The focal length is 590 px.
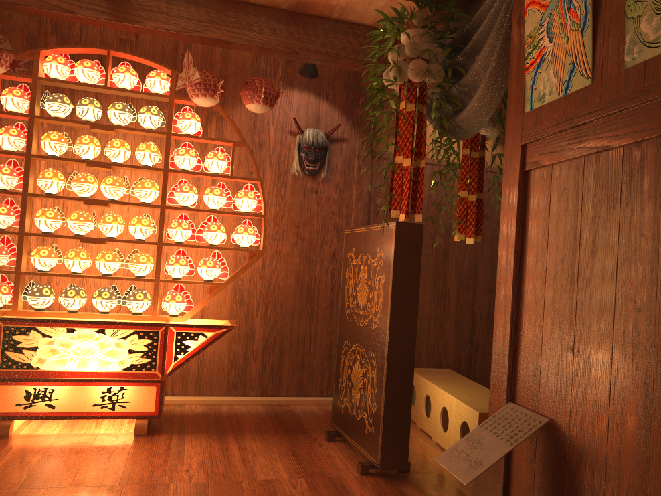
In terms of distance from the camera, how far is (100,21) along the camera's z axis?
3.40 meters

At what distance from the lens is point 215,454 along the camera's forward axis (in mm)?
3102

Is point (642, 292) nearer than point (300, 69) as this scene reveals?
Yes

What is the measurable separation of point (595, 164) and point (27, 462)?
2.79 metres

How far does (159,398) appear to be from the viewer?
3467 mm

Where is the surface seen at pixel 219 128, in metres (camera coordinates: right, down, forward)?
(-0.79, -0.85, 4.31)

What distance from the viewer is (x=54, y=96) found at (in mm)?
3500

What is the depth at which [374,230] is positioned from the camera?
3123mm

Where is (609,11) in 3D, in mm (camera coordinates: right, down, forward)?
(831, -706, 1707)

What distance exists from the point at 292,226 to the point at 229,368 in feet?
3.67

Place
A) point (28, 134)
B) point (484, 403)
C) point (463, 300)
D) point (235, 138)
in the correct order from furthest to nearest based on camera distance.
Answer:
1. point (463, 300)
2. point (235, 138)
3. point (28, 134)
4. point (484, 403)

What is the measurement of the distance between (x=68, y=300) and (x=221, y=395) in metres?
1.30

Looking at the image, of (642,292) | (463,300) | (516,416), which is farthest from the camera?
(463,300)

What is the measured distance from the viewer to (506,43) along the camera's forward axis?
2.46 meters

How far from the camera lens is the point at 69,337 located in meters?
3.37

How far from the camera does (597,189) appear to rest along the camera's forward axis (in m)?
1.74

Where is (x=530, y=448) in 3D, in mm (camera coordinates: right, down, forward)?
(686, 688, 1984)

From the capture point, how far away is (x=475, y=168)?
3.78 meters

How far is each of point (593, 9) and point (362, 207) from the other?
2826 mm

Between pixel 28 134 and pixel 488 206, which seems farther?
pixel 488 206

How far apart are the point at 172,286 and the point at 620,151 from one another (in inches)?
129

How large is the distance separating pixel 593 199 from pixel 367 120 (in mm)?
2957

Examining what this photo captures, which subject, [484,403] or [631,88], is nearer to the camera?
[631,88]
